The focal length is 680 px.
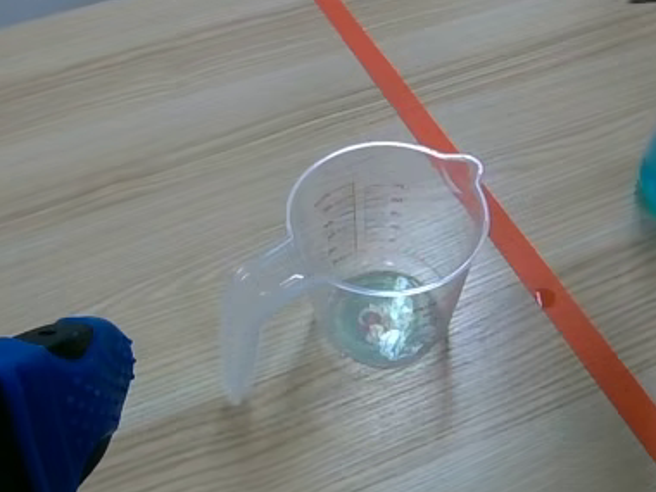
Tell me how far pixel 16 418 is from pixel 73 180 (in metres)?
0.405

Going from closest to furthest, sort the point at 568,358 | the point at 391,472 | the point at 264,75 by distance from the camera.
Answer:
the point at 391,472, the point at 568,358, the point at 264,75

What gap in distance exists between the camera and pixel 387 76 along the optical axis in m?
0.518

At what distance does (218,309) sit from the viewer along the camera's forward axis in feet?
1.290

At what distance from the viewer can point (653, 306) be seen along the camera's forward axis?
379mm

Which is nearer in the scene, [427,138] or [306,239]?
[306,239]

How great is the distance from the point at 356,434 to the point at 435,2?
384mm

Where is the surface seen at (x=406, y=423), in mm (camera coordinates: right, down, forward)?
(41, 92, 343)

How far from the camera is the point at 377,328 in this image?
1.077 feet

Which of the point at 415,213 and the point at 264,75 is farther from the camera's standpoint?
the point at 264,75

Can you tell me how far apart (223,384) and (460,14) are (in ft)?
1.203

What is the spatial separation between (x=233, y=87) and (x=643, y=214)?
0.983ft

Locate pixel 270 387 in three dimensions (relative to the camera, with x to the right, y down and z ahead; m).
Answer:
(-0.031, 0.076, 0.360)

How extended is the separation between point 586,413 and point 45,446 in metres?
0.310

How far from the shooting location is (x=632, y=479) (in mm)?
318

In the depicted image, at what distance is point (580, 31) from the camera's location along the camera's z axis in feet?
1.785

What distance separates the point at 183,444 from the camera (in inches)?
13.47

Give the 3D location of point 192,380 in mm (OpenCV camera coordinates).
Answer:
(-73, 73, 365)

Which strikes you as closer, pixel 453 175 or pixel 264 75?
pixel 453 175

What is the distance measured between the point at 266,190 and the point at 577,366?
0.222 m

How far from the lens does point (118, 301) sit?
0.400m

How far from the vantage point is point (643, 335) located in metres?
0.368

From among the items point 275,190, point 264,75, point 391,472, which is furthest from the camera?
point 264,75
